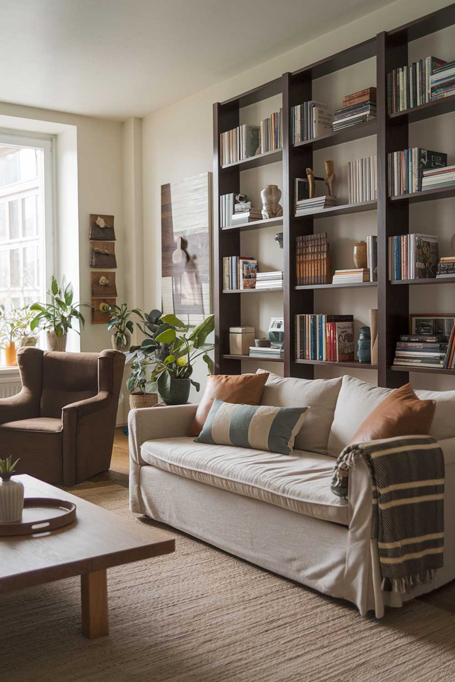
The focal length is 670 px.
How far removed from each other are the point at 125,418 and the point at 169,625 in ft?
13.6

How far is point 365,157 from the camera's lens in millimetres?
3994

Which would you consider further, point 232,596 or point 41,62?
point 41,62

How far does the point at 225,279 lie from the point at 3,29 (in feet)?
7.03

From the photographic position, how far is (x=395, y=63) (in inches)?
145

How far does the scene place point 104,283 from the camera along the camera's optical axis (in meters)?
6.21

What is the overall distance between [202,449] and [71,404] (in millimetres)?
1371

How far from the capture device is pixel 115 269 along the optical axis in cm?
633

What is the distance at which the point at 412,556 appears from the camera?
2.43m

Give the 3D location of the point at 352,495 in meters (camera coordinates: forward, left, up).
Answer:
(2.41, -0.45, -0.56)

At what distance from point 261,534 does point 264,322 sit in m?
2.18

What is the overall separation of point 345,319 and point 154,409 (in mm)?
1295

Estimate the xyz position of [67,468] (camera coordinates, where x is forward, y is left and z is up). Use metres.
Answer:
(4.30, 1.03, -0.82)

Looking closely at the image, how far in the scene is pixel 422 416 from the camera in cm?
268

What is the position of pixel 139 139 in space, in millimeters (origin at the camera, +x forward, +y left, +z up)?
(6211, 817, 1872)

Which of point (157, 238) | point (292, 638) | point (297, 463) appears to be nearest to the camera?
point (292, 638)

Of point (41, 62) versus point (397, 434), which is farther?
point (41, 62)

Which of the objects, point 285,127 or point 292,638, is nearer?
point 292,638

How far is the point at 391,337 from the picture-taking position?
3666 mm

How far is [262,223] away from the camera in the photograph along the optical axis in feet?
14.8

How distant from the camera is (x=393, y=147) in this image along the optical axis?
12.1 feet

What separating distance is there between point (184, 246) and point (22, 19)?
2138mm

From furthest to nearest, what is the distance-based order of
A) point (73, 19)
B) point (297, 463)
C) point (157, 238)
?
1. point (157, 238)
2. point (73, 19)
3. point (297, 463)
